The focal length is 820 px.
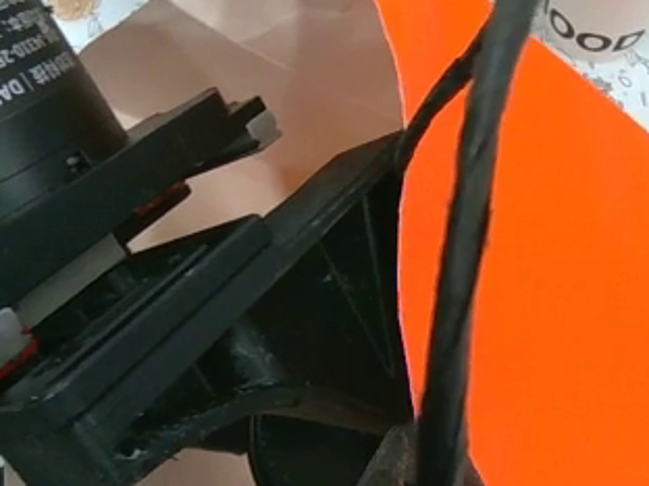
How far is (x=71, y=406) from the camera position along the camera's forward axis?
107mm

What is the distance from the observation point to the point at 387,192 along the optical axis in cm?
17.4

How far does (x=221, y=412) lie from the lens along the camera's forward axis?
12.6 cm

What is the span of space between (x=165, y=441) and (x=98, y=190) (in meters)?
0.05

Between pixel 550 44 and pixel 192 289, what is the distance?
406mm

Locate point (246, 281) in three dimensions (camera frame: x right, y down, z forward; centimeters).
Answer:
(-1.2, 0.6, 13.2)

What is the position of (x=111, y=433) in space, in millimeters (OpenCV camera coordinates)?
(-28, 25, 110)

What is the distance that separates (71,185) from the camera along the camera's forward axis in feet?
0.47

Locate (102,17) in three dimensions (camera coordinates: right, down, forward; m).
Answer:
(-0.125, -0.127, 0.504)

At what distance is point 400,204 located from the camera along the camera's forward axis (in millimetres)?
172

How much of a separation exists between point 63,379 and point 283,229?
0.161ft

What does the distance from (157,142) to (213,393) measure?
5.2 centimetres

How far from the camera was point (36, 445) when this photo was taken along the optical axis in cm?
11.4

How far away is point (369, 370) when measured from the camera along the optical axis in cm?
17.2

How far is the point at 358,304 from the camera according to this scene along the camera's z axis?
0.565 ft

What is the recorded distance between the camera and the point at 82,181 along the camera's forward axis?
0.15 m
